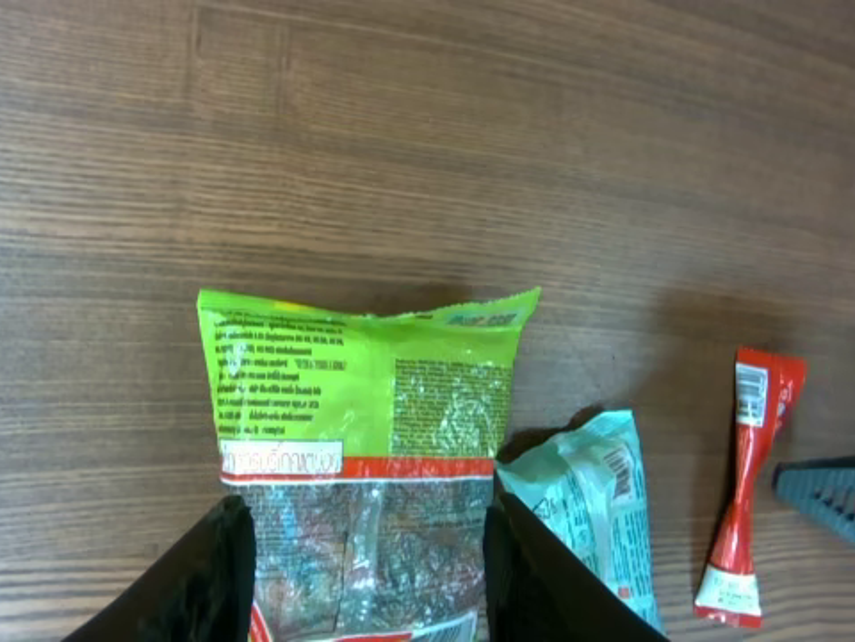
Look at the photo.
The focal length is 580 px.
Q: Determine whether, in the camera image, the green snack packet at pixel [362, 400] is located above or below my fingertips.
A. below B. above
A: B.
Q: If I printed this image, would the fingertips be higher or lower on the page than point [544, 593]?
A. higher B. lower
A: A.
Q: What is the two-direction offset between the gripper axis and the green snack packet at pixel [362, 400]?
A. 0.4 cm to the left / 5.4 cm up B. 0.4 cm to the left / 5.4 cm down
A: B.
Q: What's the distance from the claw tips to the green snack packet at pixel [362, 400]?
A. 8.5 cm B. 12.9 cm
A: B.
